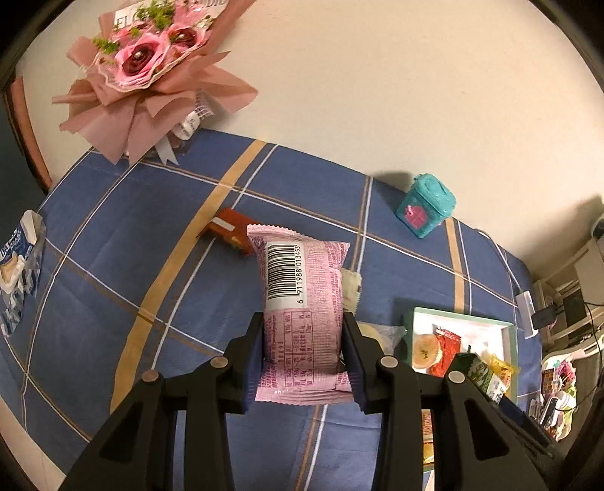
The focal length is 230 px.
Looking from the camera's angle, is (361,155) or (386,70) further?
(361,155)

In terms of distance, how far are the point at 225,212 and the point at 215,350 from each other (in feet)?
0.572

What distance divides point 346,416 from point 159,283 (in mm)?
277

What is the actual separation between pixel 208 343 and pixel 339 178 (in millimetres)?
351

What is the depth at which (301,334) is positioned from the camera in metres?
0.099

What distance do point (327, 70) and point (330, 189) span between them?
216 millimetres

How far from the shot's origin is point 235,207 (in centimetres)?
32.8

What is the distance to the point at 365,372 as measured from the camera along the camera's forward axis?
0.241 ft

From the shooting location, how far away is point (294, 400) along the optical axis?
0.098m

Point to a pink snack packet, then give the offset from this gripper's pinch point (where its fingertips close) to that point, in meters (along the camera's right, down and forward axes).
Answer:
[302, 302], offset (0.001, -0.015, -0.025)

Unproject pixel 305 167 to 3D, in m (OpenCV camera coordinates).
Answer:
(0.009, -0.170, 0.406)

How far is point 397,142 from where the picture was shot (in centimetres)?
36.3

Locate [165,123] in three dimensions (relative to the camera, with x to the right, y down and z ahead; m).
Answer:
(-0.171, -0.171, 0.218)

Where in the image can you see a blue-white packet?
[19, 264]

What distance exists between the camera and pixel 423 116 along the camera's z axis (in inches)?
12.03

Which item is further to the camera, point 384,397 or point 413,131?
point 413,131

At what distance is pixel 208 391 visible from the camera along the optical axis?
0.060m

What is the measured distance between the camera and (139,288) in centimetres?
23.9

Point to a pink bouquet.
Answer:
[147, 76]

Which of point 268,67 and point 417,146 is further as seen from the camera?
point 417,146
